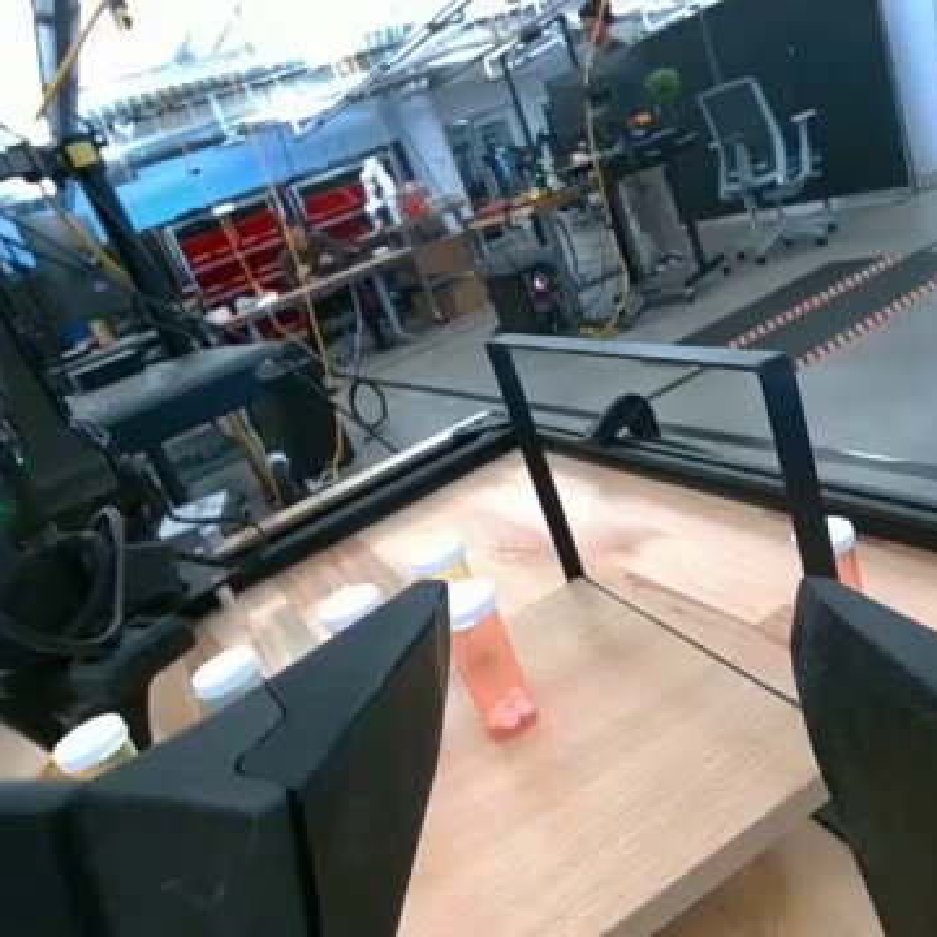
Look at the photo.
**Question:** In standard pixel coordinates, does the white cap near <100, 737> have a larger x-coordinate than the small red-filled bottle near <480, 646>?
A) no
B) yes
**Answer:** A) no

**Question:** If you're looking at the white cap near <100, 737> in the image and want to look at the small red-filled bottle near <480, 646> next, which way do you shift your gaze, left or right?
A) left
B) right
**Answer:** B) right

